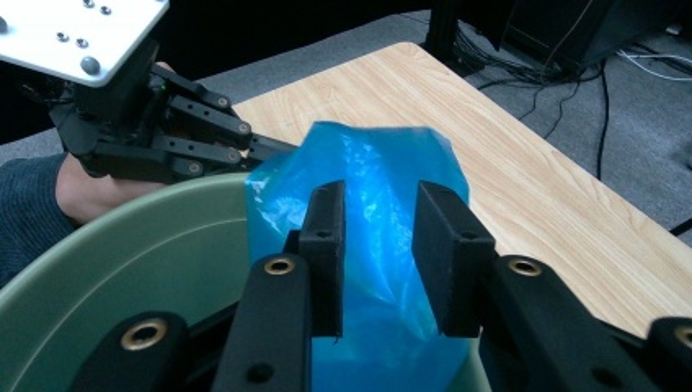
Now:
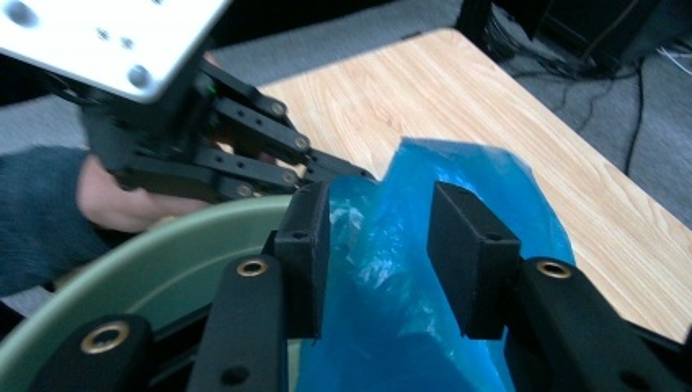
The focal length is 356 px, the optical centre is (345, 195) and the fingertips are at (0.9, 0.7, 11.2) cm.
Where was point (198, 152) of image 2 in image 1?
[154, 139]
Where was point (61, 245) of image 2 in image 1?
[41, 241]
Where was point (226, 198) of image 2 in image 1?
[180, 176]
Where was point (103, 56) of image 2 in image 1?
[62, 53]
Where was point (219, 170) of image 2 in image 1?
[172, 152]
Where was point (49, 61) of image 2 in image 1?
[19, 57]
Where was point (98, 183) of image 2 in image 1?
[72, 179]
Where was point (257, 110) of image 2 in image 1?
[204, 103]
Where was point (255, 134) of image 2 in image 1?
[203, 123]
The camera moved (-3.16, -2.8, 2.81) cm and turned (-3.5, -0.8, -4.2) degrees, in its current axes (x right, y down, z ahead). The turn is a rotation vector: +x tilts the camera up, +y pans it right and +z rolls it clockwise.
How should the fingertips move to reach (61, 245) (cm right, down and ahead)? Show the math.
Match in image 1: (41, 241)
Lens distortion: small
Corrected for the turn = (41, 241) rotated by (3.5, 0.8, 4.2) degrees = (49, 197)
Shift in y = 197 - 245 = -48 px
Pixels from centre = 197 - 195 = 2 px
Depth = (focal length * move down - pixels from centre * move ahead) / shift = (356 * (-2.8) - 2 * 2.81) / (-48) = (-996.8 - 5.62) / (-48) = -1002.42 / (-48) = 20.9 cm
Right of the camera: about -16.9 cm
Down from the camera: about 3.0 cm
From the fingertips = (right, down, depth) - fingertips = (-16.9, 3.0, 20.9) - (0.9, 0.7, 11.2) = (-17.8, 2.3, 9.7) cm
Would the fingertips close on that exact spot? no
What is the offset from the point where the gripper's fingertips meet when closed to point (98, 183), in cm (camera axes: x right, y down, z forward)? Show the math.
Match in image 1: (72, 179)
Lens distortion: small
Corrected for the turn = (72, 179) rotated by (3.5, 0.8, 4.2) degrees = (81, 138)
Shift in y = 138 - 183 = -45 px
Pixels from centre = 138 - 195 = -57 px
Depth = (focal length * move down - pixels from centre * move ahead) / shift = (356 * (-2.8) - (-57) * 2.81) / (-45) = (-996.8 - (-160.17)) / (-45) = -836.63 / (-45) = 18.6 cm
Right of the camera = (x - centre x) * depth / focal length = (98 - 345) * 18.6 / 356 = -12.9 cm
Down from the camera = (y - centre y) * depth / focal length = (183 - 195) * 18.6 / 356 = -0.6 cm
From the fingertips = (right, down, depth) - fingertips = (-12.9, -0.6, 18.6) - (0.9, 0.7, 11.2) = (-13.8, -1.3, 7.4) cm
Would the fingertips close on that exact spot? no
